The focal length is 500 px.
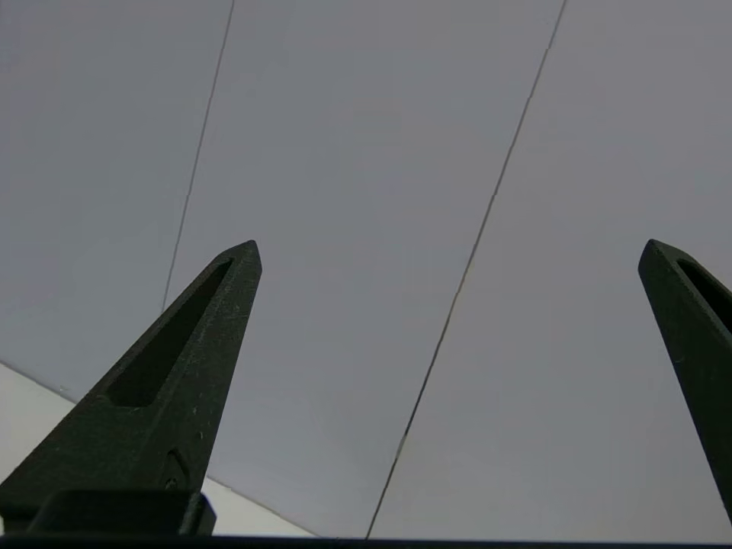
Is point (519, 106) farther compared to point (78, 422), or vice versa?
point (519, 106)

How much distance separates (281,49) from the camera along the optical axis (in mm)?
620

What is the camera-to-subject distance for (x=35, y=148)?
79.2 cm

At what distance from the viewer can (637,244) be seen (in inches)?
19.82

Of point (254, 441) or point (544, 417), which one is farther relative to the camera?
point (254, 441)

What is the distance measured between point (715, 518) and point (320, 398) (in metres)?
0.486

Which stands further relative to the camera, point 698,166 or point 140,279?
point 140,279

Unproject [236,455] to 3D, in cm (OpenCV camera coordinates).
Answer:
(-18.9, 26.8, 74.6)

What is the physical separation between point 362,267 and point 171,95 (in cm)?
35.4

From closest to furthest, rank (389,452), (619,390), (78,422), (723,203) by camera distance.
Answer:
1. (78,422)
2. (723,203)
3. (619,390)
4. (389,452)

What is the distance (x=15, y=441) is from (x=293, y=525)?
40.7 cm

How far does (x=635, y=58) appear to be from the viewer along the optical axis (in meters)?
0.482

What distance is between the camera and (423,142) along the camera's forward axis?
57.2 cm

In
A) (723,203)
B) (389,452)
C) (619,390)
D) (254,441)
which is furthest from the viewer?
(254,441)

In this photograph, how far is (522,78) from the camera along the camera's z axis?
0.522m

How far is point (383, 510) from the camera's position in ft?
2.186

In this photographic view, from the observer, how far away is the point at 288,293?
66.7 cm

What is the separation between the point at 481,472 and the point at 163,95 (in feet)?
2.131

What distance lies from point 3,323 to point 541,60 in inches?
36.69

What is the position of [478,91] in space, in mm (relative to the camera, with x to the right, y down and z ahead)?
(126, -203, 541)

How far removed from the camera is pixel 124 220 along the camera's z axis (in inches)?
29.56

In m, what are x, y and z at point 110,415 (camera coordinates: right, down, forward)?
(-0.036, 0.020, 0.072)

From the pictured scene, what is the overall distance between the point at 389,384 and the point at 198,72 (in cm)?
47.8
